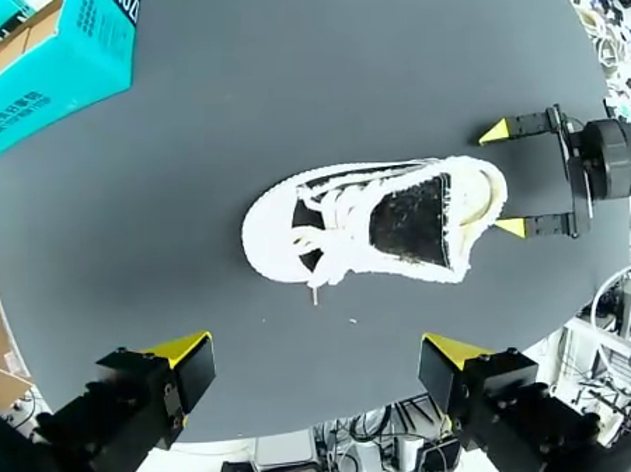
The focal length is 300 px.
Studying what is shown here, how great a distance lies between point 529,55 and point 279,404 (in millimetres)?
599

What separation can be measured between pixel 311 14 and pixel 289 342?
0.369 meters

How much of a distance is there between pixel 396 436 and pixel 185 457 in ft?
3.630

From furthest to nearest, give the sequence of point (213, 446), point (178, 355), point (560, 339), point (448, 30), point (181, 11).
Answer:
point (560, 339) > point (213, 446) > point (448, 30) > point (181, 11) > point (178, 355)

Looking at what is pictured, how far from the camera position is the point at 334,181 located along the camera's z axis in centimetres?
24.2

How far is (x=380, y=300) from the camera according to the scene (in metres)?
0.306

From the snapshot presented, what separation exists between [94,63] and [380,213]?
0.978ft

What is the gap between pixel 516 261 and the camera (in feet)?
1.051

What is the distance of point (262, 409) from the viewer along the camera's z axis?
30.9 centimetres

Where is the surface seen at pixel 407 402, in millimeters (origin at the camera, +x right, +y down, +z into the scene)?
(381, 698, 1054)

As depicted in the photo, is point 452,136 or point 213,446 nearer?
point 452,136

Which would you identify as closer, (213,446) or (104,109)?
(104,109)

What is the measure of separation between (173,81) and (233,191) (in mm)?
145

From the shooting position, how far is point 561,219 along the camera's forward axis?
0.717 ft

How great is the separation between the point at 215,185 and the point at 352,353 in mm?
231

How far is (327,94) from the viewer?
28.1cm

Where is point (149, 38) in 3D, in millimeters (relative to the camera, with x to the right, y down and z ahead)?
(-199, -236, 254)

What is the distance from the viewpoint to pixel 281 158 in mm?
284

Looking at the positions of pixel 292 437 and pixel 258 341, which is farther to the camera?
pixel 292 437

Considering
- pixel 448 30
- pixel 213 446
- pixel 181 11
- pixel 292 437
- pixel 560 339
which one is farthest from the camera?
pixel 560 339

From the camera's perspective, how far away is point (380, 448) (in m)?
1.017

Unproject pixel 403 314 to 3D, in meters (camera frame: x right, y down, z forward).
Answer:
(0.097, 0.087, 0.310)

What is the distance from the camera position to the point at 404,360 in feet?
1.040
